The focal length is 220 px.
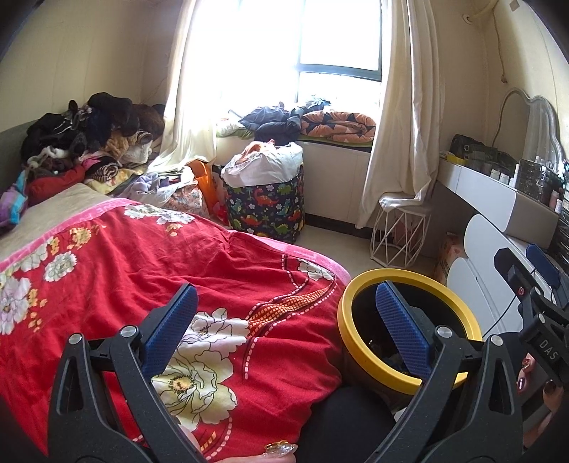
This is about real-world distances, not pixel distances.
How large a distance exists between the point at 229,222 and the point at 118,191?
0.884m

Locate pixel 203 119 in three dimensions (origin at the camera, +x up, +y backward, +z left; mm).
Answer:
(880, -1562, 661)

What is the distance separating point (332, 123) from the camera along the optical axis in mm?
1390

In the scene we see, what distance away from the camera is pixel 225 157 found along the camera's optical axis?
1.730 m

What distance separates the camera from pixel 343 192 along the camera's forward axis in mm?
1525

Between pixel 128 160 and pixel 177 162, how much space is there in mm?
415

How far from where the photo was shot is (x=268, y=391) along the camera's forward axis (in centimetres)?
18.9

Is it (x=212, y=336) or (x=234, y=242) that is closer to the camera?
(x=212, y=336)

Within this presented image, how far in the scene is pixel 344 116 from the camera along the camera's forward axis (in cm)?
135.1

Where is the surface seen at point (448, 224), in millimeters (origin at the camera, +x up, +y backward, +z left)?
(16, -1224, -1152)

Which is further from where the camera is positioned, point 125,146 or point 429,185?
point 125,146

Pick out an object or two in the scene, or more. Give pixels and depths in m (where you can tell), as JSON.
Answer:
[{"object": "dinosaur-print hamper", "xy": [267, 207], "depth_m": 1.269}, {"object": "white dresser", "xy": [498, 199]}, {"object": "red flowered bedspread", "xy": [149, 271], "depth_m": 0.336}, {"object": "white wire stool", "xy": [402, 228]}]

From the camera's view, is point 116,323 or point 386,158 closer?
point 116,323

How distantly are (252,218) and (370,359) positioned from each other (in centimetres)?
118.6

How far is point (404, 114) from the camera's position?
40.57 inches

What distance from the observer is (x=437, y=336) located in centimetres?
5.9

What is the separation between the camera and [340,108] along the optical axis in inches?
55.37

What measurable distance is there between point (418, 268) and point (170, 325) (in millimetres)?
1533
